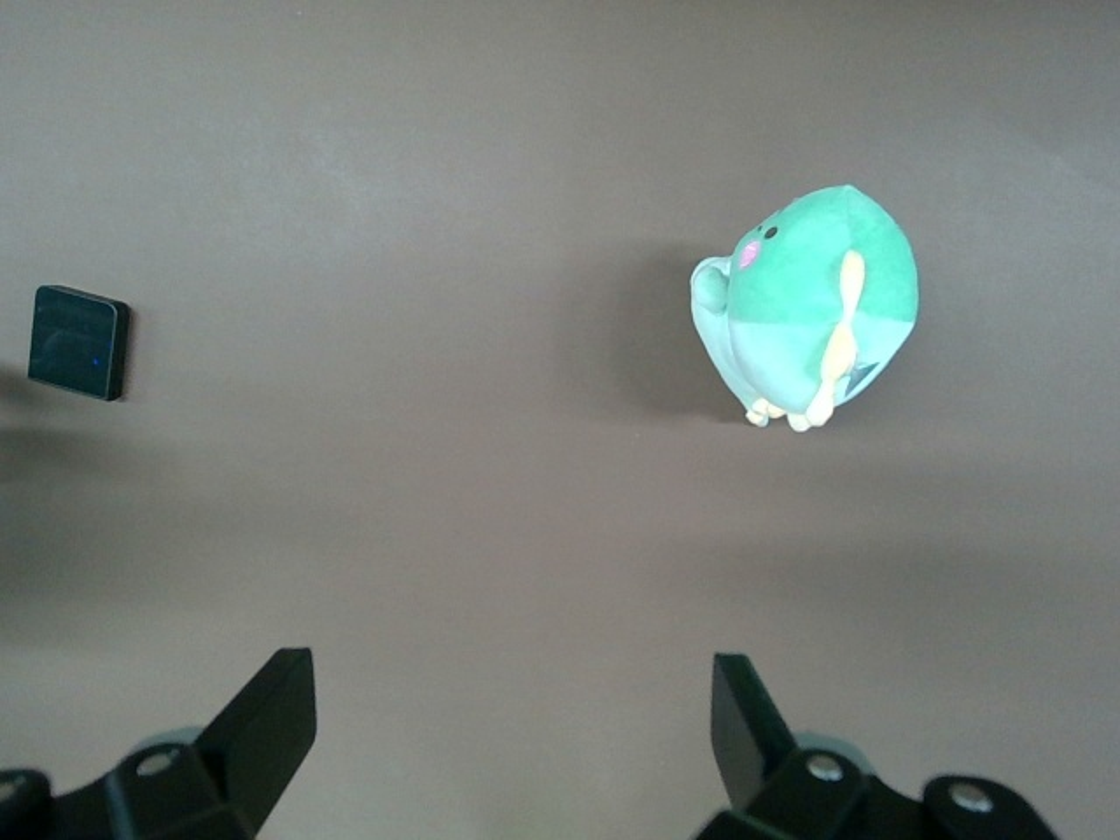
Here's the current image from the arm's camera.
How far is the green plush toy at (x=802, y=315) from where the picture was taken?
about 0.36 meters
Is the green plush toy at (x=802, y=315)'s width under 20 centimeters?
yes
